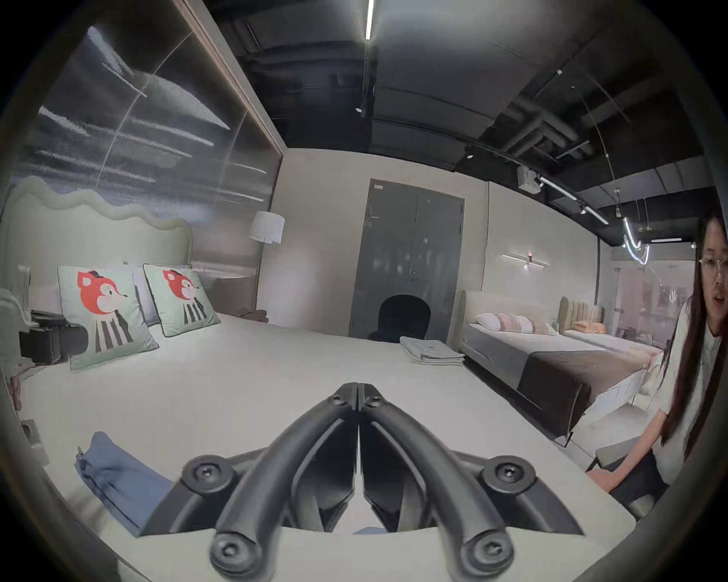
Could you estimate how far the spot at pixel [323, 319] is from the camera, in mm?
2914 mm

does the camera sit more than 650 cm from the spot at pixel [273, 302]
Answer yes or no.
No

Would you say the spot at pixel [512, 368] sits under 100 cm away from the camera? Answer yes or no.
No

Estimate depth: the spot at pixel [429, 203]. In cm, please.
286.4 cm

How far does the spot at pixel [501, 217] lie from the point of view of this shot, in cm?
288.5 cm

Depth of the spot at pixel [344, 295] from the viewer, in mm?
2908 mm

